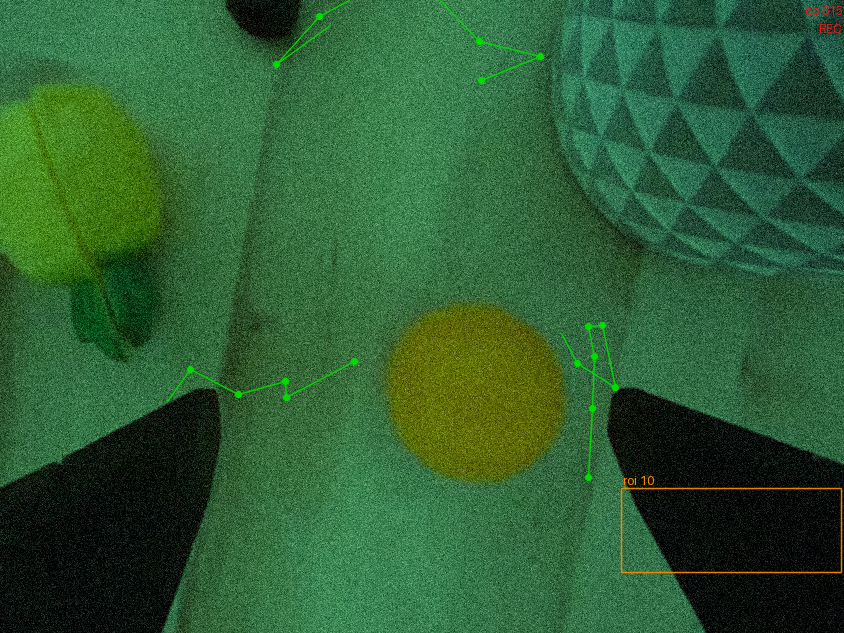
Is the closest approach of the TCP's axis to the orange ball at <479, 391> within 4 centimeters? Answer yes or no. Yes.
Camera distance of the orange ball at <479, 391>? 16.0 centimeters.
